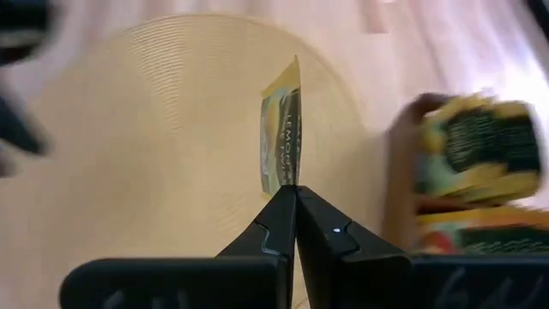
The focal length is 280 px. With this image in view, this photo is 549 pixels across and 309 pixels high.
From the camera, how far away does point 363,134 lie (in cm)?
27.9

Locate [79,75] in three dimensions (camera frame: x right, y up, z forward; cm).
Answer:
(-22.0, 9.1, 31.6)

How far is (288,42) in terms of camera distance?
331 mm

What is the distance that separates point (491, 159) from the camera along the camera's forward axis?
184mm

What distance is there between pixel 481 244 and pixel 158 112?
295mm

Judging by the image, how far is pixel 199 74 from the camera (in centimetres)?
31.3

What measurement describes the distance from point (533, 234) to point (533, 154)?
0.169 ft

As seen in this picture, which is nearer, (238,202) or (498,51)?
(238,202)

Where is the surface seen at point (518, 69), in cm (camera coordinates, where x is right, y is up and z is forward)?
(27.4, 9.5, 30.9)

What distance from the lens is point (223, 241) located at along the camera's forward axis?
0.239 metres

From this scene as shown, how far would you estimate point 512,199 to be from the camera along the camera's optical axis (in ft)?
0.589

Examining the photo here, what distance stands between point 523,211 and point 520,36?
0.895 ft

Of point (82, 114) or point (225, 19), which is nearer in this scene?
point (82, 114)

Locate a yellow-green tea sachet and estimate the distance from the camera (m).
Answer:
(280,146), 0.122 m

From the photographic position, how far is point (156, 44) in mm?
333

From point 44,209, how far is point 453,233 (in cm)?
33.5

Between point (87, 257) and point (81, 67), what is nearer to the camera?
point (87, 257)

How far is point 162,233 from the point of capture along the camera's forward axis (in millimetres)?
242
